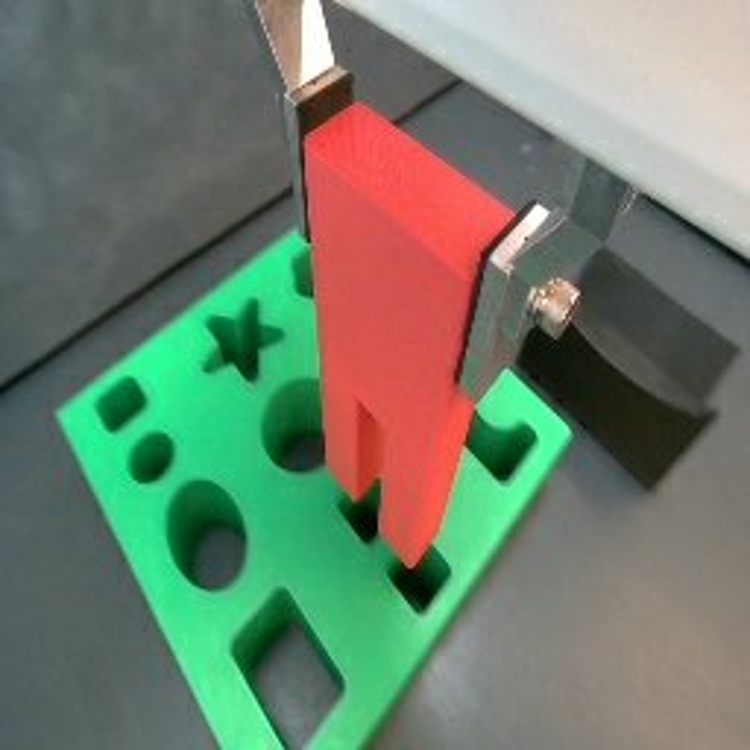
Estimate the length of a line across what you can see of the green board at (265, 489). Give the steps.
Actual span ~ 24.1 cm
Edges: (104, 378), (448, 616)
Span in the image = sqrt((448 - 104)**2 + (616 - 378)**2) = 418 px
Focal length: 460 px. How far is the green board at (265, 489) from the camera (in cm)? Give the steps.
Depth = focal length * actual span / span in the image = 460 * 24.1 / 418 = 26.5 cm
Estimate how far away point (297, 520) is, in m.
0.258
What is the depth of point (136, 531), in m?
0.253
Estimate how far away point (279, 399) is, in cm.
30.4
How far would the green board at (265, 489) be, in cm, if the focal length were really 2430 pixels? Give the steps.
Depth = focal length * actual span / span in the image = 2430 * 24.1 / 418 = 140.1 cm
